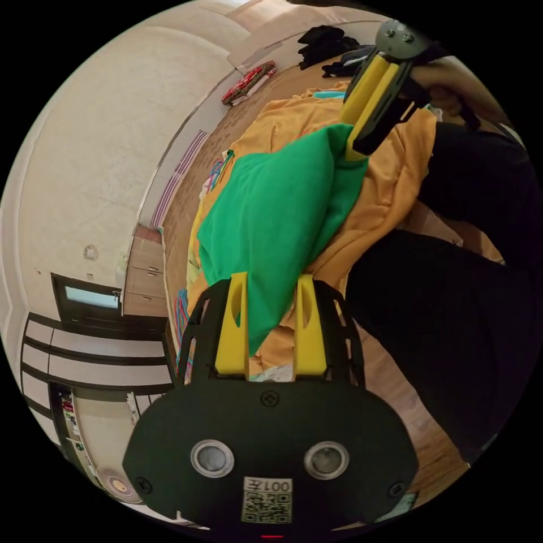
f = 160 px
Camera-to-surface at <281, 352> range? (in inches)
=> about 10 inches
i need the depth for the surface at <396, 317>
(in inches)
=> about 5 inches
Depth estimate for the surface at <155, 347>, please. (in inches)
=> about 88 inches
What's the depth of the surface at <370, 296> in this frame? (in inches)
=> about 6 inches
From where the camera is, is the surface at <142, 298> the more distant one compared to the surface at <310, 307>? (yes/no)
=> yes
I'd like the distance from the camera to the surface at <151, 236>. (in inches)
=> about 54 inches
